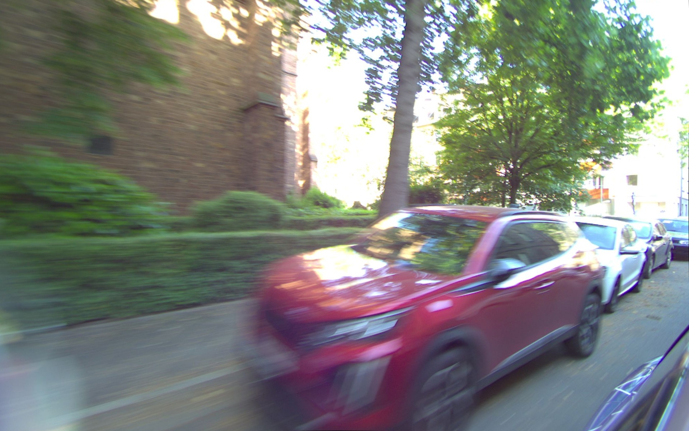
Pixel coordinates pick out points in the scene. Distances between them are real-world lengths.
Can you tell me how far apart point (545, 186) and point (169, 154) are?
68.5ft

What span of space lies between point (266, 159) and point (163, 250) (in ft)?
27.2

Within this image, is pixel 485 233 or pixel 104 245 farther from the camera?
pixel 104 245

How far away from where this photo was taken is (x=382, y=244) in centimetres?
343

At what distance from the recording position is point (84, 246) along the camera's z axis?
414 centimetres

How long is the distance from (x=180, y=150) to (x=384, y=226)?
34.4 ft

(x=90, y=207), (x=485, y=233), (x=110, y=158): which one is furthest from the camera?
(x=110, y=158)

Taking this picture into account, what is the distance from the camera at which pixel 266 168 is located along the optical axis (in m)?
12.8

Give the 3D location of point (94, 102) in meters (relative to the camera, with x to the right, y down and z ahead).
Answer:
(-3.74, -1.60, 5.42)

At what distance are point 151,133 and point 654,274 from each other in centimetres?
1494

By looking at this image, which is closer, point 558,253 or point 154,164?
point 558,253

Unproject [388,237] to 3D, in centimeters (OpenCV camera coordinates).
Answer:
(46, 24, 344)

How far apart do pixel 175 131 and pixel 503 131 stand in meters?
13.6

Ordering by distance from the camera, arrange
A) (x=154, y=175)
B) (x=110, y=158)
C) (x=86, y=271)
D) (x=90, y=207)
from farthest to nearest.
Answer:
(x=154, y=175) > (x=110, y=158) > (x=90, y=207) > (x=86, y=271)

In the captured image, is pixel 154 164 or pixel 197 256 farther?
pixel 154 164

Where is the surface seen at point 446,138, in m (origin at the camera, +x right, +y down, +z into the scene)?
(4.85, -3.19, 16.25)

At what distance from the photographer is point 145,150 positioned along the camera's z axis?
11.4 m

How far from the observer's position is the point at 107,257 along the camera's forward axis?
14.1 ft

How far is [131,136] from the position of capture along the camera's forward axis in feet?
36.6

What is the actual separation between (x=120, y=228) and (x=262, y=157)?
25.9 ft

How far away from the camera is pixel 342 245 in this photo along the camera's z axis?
3587 mm

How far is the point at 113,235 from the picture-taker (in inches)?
187

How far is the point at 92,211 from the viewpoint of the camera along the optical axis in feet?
15.4
